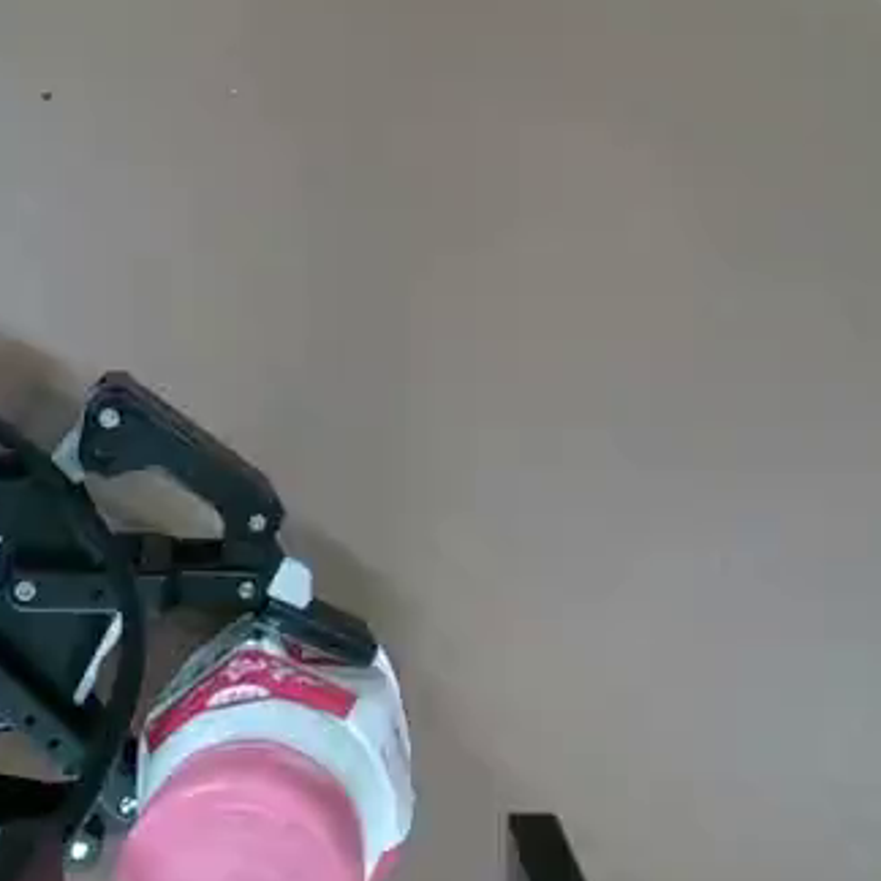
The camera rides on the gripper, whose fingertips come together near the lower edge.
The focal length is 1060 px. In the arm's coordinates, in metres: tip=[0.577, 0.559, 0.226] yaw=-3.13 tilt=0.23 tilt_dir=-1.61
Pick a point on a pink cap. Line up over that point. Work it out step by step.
Pink cap: pixel (240, 876)
Where the gripper would land: (294, 827)
Gap right in the picture ≈ -0.009 m
Gap up in the picture ≈ -0.007 m
Picture right, in the arm's axes = (cos(yaw), sin(yaw)) = (cos(-3.13), sin(-3.13)) = (-1.000, -0.012)
Picture up, in the arm's axes = (-sin(yaw), cos(yaw)) = (0.012, -1.000)
Move = gap right × picture right + gap up × picture up = -0.009 × (-1.000, -0.012) + (-0.007) × (0.012, -1.000) = (0.009, 0.007) m
Goal = tip + move = (0.577, 0.559) + (0.009, 0.007) = (0.586, 0.566) m
Length of the move = √(0.009² + 0.007²) = 0.011 m
Lined up to begin with (within 0.02 m)? 0.011 < 0.02, so yes
